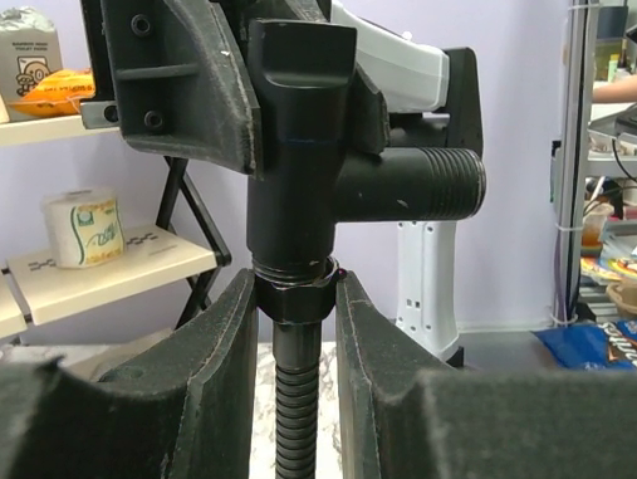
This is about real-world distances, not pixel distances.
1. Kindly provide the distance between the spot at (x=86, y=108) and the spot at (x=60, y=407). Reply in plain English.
They're about 15 cm apart.
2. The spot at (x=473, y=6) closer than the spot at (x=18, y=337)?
yes
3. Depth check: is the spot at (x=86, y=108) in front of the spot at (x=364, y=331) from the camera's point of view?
no
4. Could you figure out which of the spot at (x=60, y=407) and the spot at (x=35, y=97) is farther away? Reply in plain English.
The spot at (x=35, y=97) is further.
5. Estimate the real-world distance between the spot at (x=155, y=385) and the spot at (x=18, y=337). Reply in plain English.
Looks like 107 cm.
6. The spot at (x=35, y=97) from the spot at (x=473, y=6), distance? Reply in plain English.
They're about 61 cm apart.
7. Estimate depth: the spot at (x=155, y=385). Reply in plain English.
Roughly 7 cm.
